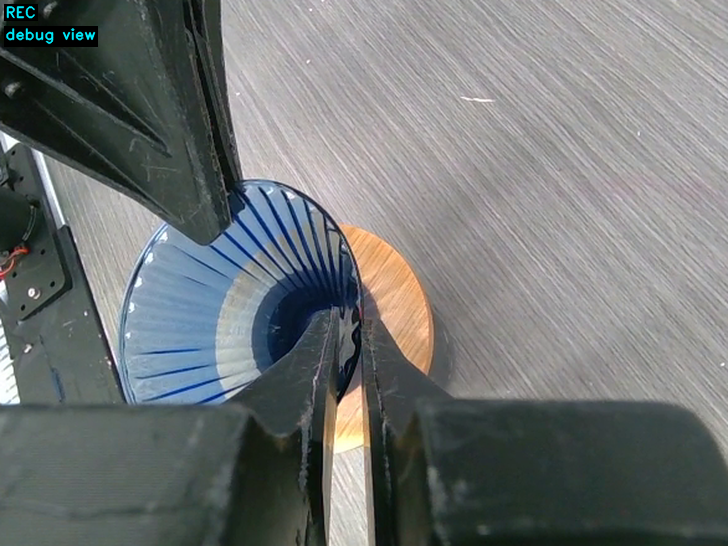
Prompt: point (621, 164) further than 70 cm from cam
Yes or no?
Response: no

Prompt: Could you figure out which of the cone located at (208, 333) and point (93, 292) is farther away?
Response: point (93, 292)

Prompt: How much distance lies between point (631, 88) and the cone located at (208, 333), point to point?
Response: around 31.7 cm

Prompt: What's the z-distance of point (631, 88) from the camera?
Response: around 33.0 cm

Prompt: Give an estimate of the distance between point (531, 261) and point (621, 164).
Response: around 8.7 cm

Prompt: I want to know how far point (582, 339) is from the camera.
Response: around 30.4 cm

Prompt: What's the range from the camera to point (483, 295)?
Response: around 33.0 cm

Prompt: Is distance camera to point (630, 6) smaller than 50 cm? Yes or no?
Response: yes

